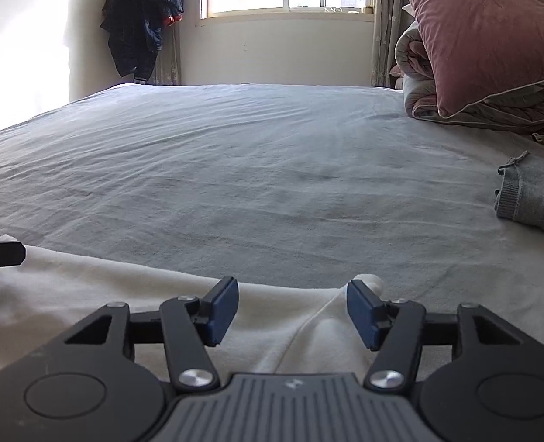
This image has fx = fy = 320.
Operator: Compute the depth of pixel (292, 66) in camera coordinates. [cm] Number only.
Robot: 227.7
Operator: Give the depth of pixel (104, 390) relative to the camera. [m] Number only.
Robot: 0.051
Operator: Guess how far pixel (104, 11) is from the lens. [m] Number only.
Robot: 1.886
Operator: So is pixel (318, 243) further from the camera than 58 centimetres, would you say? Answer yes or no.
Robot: no
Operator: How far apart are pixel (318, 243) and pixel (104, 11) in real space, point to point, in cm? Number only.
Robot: 266.0
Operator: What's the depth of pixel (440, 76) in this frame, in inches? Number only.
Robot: 23.6
